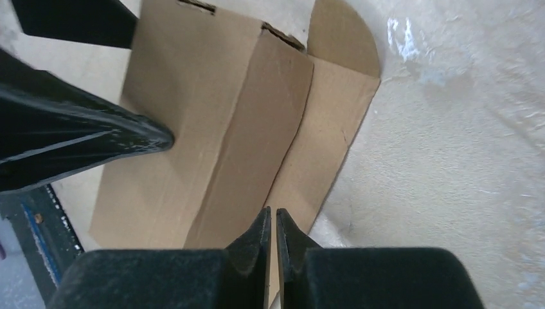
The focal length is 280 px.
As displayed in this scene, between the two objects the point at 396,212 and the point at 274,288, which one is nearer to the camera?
the point at 274,288

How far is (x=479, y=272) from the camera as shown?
137 mm

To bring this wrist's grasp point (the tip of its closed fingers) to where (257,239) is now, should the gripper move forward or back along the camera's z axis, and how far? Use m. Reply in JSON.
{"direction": "back", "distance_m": 0.050}

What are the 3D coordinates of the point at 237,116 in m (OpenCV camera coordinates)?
(-0.021, -0.021, 0.143)

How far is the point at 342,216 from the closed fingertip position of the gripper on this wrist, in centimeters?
4.7

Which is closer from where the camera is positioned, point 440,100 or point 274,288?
point 274,288

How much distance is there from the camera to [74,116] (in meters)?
0.121

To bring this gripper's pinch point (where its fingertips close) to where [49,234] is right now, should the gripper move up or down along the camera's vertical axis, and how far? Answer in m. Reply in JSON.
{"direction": "down", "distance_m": 0.068}

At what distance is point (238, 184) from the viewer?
164mm

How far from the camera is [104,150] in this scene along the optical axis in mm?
146

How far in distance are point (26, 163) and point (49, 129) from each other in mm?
24

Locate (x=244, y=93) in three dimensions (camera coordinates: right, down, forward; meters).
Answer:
(-0.017, -0.032, 0.140)

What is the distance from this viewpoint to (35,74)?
0.103 m

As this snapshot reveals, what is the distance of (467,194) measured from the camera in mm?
137

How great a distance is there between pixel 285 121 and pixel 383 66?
6.3cm

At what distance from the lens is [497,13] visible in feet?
0.420

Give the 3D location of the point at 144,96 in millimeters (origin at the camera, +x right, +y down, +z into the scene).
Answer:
(-79, -37, 165)

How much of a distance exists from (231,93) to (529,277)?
0.544 feet

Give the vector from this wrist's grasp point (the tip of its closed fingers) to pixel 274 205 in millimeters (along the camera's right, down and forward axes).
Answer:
(0, 6, 42)

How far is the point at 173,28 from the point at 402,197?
0.153 metres

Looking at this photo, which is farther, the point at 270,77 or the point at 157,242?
the point at 157,242

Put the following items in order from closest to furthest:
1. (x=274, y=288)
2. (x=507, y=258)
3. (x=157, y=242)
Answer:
(x=274, y=288) < (x=507, y=258) < (x=157, y=242)

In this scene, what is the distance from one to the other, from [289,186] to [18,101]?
13.7cm

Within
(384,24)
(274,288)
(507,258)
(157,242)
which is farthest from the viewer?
(157,242)

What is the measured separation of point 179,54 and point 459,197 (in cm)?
16.3

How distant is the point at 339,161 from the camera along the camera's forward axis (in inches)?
6.60

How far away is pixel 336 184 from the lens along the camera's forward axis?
0.169 m
